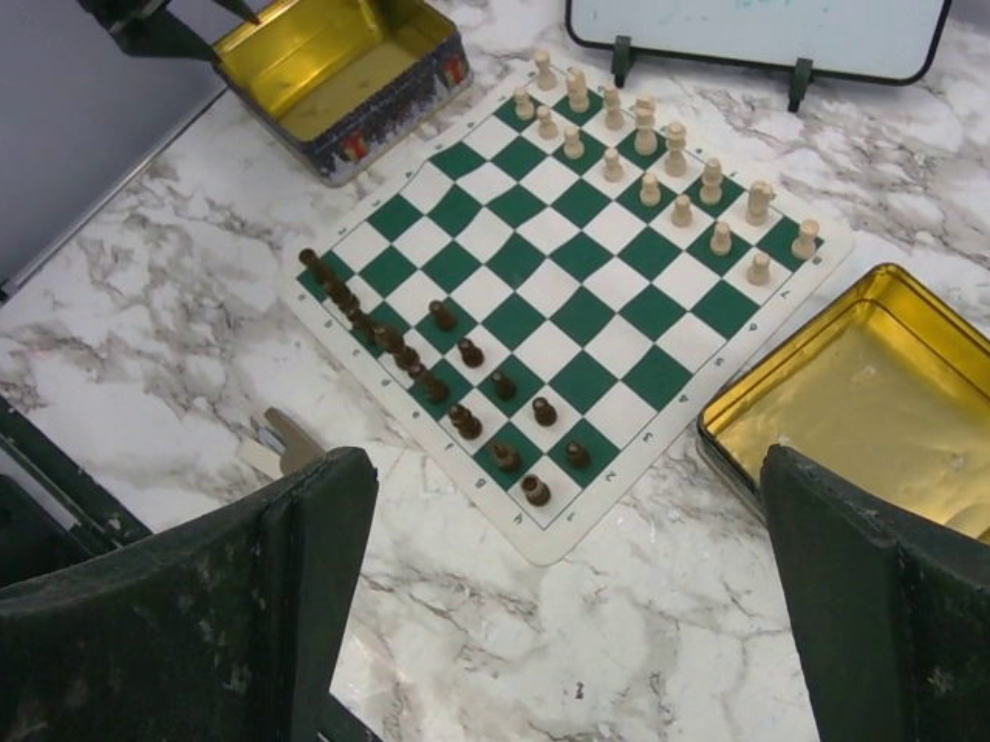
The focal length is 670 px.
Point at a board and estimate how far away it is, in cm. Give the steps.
Position in the image: (870, 39)
Edge pixels: (576, 41), (936, 41)
Apparent span = 936 - 576 = 360 px
Actual span ≈ 28.8 cm
Depth = focal length * actual span / apparent span = 670 * 28.8 / 360 = 53.6 cm
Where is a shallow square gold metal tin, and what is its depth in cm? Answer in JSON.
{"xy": [887, 393], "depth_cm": 45.2}
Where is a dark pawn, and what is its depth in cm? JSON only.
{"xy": [472, 356], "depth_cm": 49.1}
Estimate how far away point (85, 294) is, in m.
0.569
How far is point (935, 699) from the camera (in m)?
0.075
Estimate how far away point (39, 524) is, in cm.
48.3
